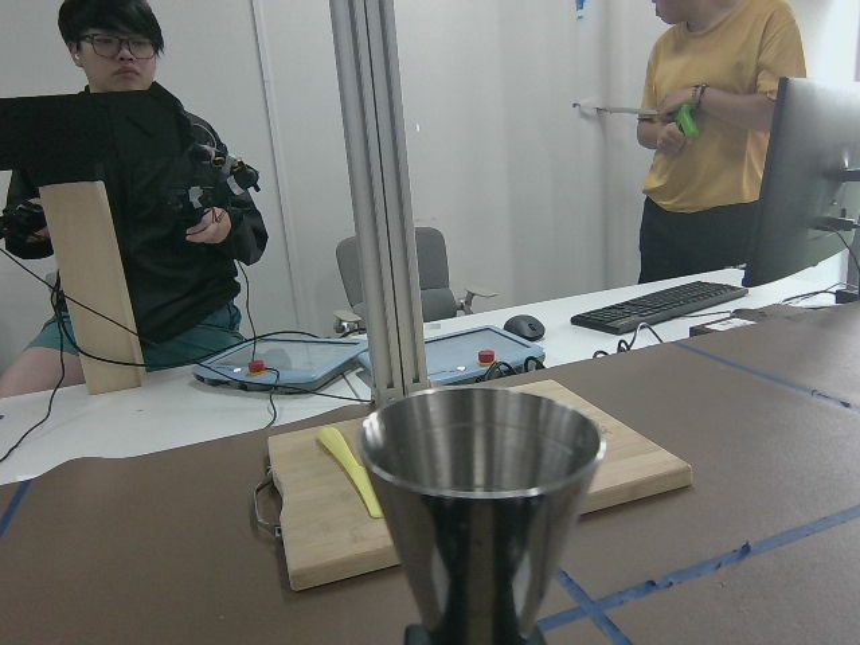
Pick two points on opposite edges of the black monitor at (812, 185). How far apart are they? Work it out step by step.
True span ≈ 30.5 cm
Edge pixels: (796, 271), (831, 85)
Apparent span = √((831 − 796)² + (271 − 85)²) = 189 px
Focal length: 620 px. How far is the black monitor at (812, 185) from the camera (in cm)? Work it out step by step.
Distance from the camera = focal length × true span ÷ apparent span = 620 × 30.5 ÷ 189 = 100.1 cm
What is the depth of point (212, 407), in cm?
107.1
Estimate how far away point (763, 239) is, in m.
0.977
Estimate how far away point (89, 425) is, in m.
1.047
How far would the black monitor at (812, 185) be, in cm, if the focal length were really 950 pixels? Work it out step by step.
Distance from the camera = focal length × true span ÷ apparent span = 950 × 30.5 ÷ 189 = 153.3 cm
